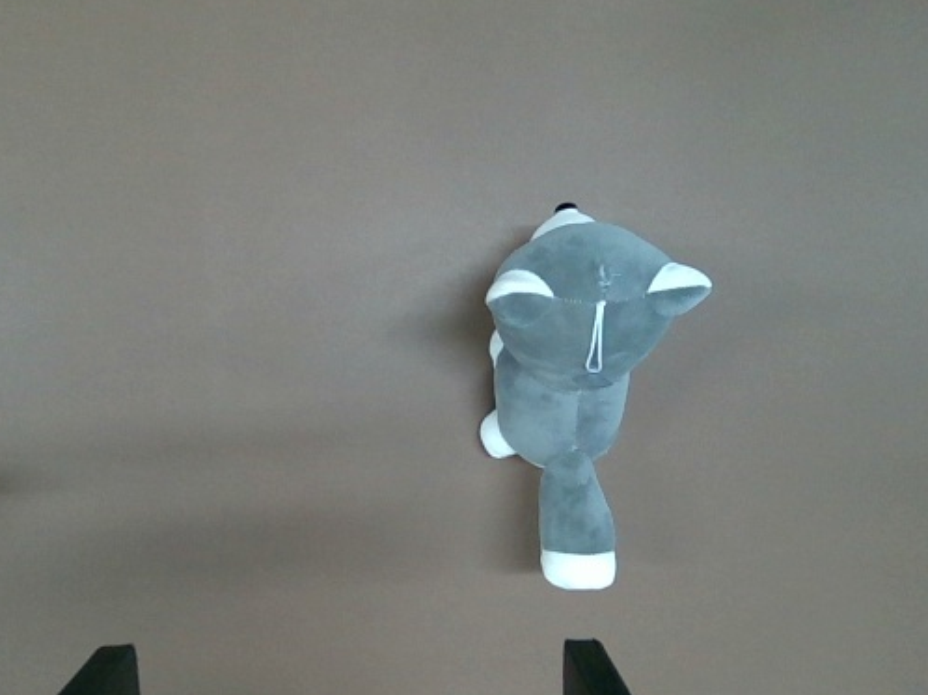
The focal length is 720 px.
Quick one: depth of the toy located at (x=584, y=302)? 0.446 metres
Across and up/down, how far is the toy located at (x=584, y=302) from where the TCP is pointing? 0.128 metres right, then 0.081 metres up
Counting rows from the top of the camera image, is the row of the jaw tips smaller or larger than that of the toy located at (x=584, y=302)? larger
